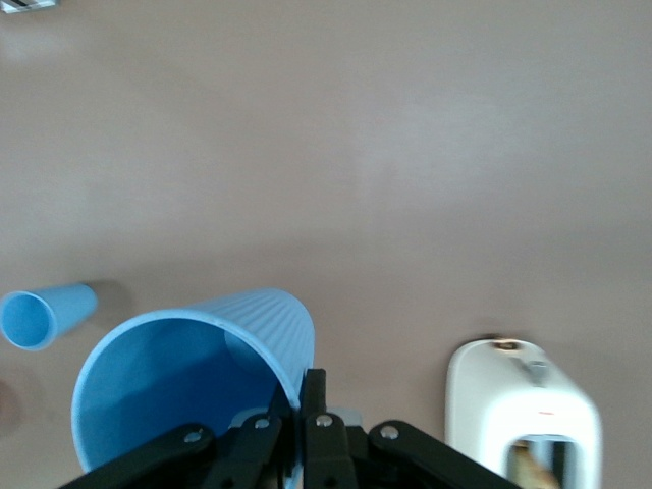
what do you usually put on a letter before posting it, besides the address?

a postage stamp

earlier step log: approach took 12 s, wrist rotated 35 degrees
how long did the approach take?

12 s

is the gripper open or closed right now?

It looks closed, with the fingers nearly together and pinching a thin rim.

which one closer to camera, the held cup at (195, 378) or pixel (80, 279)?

The held cup at (195, 378).

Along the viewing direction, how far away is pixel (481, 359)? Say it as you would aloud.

Fifty-four centimetres.

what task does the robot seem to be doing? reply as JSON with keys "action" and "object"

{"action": "picking up or moving", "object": "large blue cup"}

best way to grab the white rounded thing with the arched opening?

Grip it gently across its outer sides and keep the fingers out of the opening.

